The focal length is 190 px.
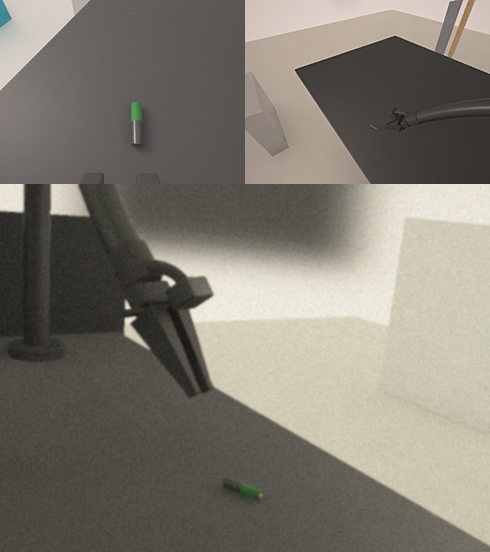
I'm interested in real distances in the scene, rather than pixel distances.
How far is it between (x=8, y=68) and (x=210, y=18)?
4.763ft

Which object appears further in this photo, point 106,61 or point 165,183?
point 106,61

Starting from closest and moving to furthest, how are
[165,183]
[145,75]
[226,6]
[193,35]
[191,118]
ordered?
[165,183], [191,118], [145,75], [193,35], [226,6]

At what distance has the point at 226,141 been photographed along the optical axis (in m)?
0.184

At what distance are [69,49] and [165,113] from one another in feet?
0.498

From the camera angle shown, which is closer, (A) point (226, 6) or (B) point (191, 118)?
(B) point (191, 118)

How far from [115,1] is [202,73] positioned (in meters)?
0.197

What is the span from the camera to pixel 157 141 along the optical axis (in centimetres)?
18.3

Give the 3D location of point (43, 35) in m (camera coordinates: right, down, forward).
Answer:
(-0.659, -0.473, 1.619)

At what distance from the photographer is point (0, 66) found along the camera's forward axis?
1.403 metres

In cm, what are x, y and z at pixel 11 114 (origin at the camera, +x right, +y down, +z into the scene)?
(-11.4, 2.3, 19.9)

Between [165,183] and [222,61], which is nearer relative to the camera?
[165,183]

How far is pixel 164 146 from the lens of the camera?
0.180 meters

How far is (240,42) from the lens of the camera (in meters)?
0.271

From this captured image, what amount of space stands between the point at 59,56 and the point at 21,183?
15.2cm

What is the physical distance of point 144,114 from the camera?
200mm

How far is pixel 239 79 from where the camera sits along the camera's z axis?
230 millimetres

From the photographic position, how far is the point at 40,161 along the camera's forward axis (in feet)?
0.560

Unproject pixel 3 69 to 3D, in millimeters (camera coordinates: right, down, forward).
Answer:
(-851, -164, 1388)

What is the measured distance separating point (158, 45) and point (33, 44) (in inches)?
60.43

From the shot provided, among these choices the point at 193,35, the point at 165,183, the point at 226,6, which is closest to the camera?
the point at 165,183

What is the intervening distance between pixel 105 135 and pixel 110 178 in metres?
0.040

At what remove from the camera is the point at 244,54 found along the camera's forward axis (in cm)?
25.6
